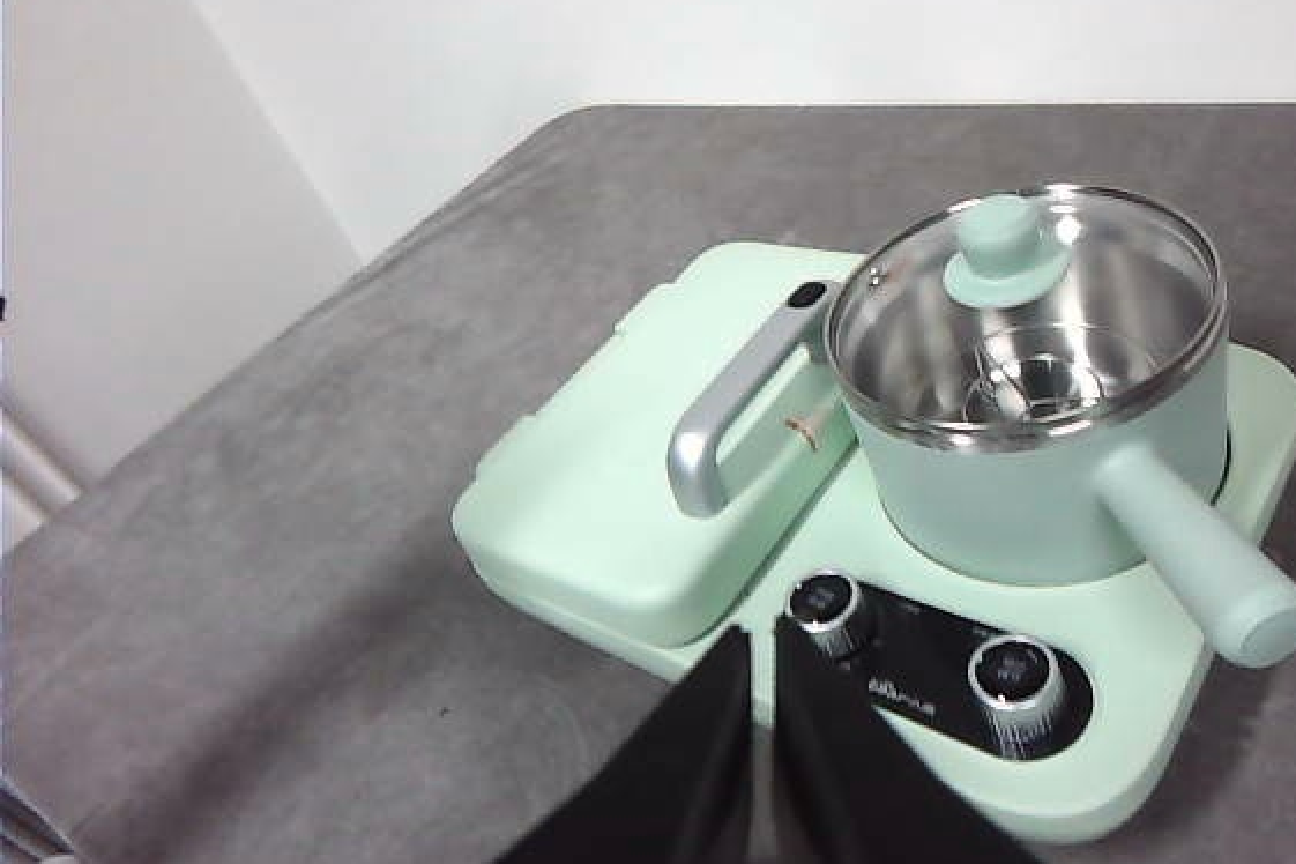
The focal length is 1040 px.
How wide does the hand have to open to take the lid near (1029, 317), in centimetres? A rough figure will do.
9 centimetres
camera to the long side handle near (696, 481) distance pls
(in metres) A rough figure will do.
0.46 metres
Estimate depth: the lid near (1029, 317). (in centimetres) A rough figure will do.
43 centimetres
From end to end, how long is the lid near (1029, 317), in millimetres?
151 millimetres
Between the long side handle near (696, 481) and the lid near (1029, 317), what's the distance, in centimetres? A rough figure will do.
16 centimetres
